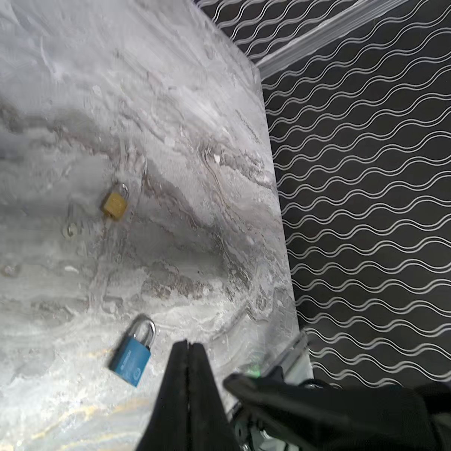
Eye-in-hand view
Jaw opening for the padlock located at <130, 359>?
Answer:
roughly 36 millimetres
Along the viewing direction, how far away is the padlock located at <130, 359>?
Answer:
roughly 267 millimetres
